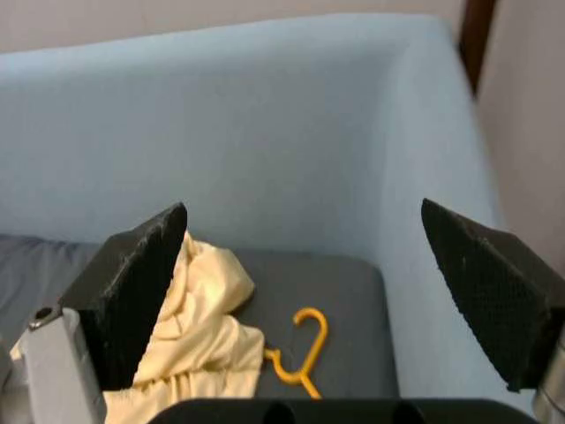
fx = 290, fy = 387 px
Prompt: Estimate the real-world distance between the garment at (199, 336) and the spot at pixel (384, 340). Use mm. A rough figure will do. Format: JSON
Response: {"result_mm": 313}

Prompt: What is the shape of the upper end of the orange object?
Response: A curved hook

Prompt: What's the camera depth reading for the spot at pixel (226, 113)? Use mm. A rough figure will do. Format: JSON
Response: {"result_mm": 612}

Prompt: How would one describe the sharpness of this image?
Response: Slightly soft and blurry

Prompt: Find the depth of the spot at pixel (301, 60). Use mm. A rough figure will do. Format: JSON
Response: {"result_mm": 550}

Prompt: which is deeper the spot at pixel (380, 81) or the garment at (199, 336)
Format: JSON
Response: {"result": "spot at pixel (380, 81)"}

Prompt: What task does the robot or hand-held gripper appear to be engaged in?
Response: It appears to be approaching a piece of clothing and a hanger, possibly in order to hang the clothing up.

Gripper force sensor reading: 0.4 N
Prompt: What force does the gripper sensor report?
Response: The gripper sensor reports a force of 0.4 N.

